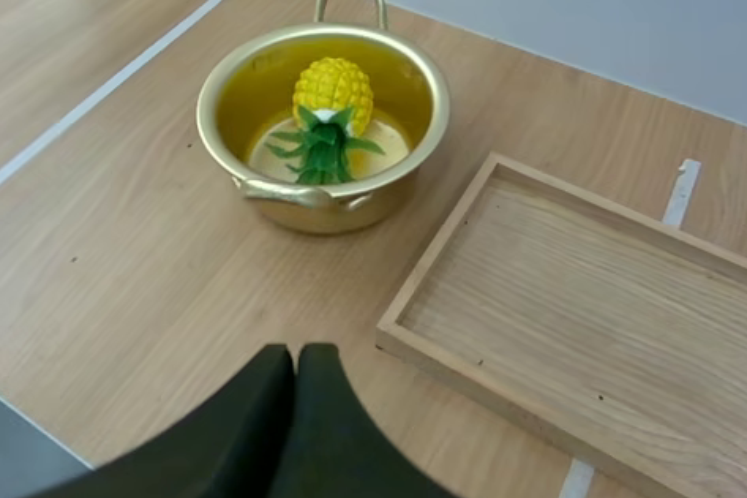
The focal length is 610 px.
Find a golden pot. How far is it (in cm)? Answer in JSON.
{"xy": [245, 97], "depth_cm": 44.4}
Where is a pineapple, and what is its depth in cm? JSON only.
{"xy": [334, 97], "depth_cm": 42.9}
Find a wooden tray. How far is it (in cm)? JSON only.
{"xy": [676, 364], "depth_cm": 35.4}
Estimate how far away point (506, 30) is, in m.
0.539
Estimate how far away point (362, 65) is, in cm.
45.8
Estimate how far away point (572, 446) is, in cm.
32.6
